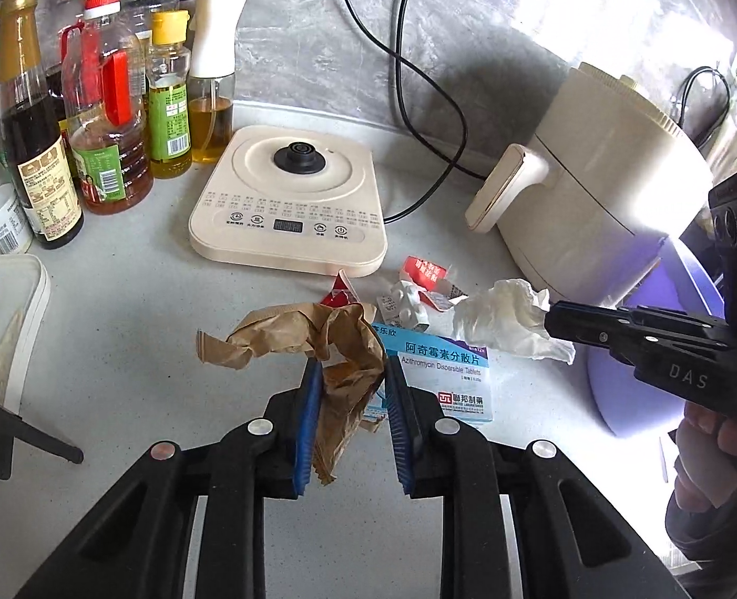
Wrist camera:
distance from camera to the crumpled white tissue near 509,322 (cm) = 19.2
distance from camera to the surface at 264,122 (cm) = 35.6
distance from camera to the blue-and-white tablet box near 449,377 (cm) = 22.2
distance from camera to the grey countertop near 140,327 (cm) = 19.4
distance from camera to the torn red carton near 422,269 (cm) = 28.5
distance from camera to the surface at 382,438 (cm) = 20.5
